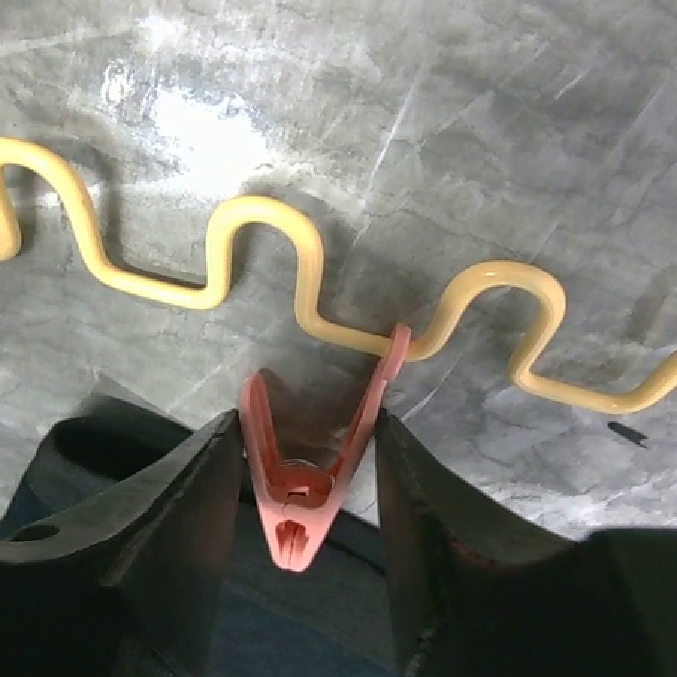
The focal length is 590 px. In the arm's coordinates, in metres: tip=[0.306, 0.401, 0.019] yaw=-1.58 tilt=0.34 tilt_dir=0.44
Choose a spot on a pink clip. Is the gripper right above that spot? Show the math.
Pink clip: at (301, 496)
Spot straight below the gripper: (308, 418)
Gap right in the image ~ 0.001 m
Gap up in the image ~ -0.013 m
Image right, in the arm's axes = (cos(yaw), sin(yaw)) = (cos(-1.58), sin(-1.58)) = (-0.009, -1.000)
Image up, in the arm's axes = (-sin(yaw), cos(yaw)) = (1.000, -0.009)
Move = gap right * image right + gap up * image up = 0.001 * (-0.009, -1.000) + (-0.013) * (1.000, -0.009) = (-0.013, -0.001) m
New position = tip + move = (0.306, 0.401) + (-0.013, -0.001) = (0.293, 0.400) m
Distance to move = sqrt((-0.013)**2 + (-0.001)**2) = 0.013 m
Lined up (within 0.02 m)? 0.013 < 0.02, so yes
